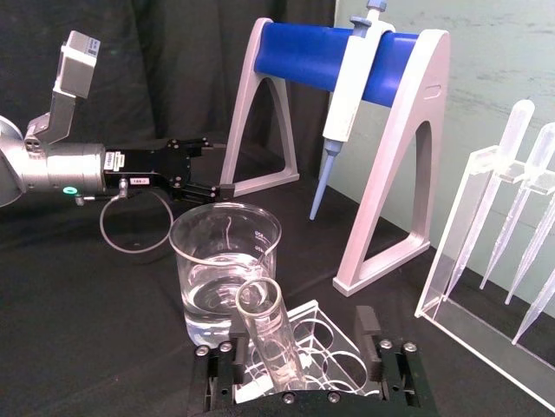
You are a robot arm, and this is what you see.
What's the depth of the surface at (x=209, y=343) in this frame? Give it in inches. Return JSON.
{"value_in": 12.2}
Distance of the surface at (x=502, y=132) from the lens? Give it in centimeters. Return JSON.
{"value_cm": 63.4}
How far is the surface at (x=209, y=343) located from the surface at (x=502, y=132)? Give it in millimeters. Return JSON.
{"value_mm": 641}
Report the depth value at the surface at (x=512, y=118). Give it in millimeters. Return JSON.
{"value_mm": 261}
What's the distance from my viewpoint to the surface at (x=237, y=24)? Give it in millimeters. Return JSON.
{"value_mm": 806}
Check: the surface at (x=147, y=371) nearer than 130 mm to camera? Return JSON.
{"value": false}
